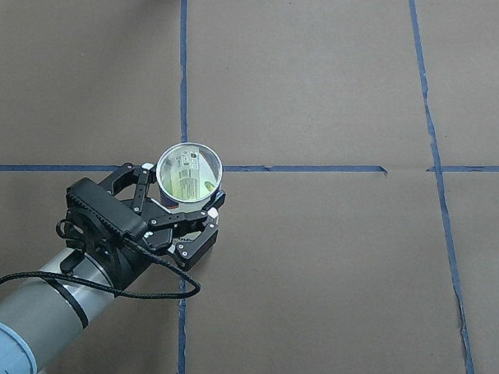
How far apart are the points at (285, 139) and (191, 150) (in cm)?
27.6
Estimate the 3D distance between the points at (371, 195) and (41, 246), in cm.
50.6
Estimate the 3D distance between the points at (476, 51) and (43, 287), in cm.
83.8
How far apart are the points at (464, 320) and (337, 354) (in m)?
0.192
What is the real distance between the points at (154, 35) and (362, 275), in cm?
53.3
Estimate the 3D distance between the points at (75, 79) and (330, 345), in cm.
58.4
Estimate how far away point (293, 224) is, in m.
0.863
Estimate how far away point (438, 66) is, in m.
0.973
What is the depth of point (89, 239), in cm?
56.2
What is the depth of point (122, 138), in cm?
91.6
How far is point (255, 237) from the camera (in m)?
0.856
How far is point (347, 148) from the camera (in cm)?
90.9
